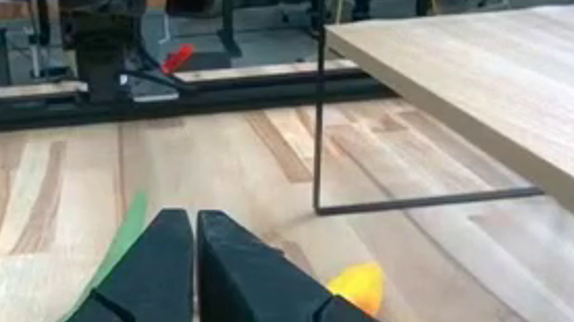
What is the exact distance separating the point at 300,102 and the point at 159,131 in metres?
0.174

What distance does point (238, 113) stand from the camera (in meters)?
0.753

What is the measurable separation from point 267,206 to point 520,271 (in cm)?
18.1

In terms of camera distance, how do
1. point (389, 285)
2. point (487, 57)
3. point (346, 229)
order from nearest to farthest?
point (487, 57) → point (389, 285) → point (346, 229)

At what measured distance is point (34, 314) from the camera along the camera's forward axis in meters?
0.402

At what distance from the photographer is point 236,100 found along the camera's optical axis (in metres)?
0.764

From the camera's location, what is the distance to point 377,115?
29.37 inches

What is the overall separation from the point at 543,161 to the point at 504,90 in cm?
8.3

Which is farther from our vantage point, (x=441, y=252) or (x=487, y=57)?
(x=441, y=252)

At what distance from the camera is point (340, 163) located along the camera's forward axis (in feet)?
2.059

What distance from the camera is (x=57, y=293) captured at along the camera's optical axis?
1.392ft

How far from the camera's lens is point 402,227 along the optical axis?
0.521m

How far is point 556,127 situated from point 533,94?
4.5 centimetres

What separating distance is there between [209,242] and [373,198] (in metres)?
0.481

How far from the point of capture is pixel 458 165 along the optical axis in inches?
24.67

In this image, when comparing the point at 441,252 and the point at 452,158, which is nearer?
the point at 441,252

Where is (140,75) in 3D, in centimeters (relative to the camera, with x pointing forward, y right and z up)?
(75.6, -16.8, 9.7)

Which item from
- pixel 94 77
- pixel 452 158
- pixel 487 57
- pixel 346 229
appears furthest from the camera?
pixel 94 77

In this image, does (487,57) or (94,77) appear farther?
(94,77)

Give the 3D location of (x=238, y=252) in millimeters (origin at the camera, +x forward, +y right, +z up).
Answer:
(89, -7, -12)

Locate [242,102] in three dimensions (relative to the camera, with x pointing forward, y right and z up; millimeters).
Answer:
(769, -53, 66)

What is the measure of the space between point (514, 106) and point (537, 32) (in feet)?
0.499

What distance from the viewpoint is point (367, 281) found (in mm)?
409
